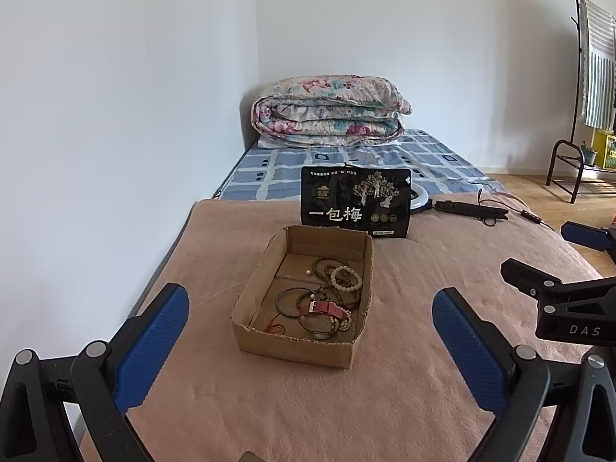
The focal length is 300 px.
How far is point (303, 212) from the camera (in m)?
0.63
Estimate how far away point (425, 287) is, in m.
0.48
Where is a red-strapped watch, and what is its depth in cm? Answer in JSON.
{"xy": [318, 306], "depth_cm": 37.1}
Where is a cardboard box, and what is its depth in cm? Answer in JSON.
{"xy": [291, 252], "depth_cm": 58.0}
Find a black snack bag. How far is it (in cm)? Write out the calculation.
Position in the image: (353, 198)
Edge pixels: (301, 196), (409, 204)
Size in the image = sqrt((409 - 301)**2 + (204 - 196)**2) = 108 px
Real size ~ 23.3 cm
Depth = focal length * real size / size in the image = 300 * 23.3 / 108 = 64.7 cm
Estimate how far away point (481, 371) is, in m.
0.07
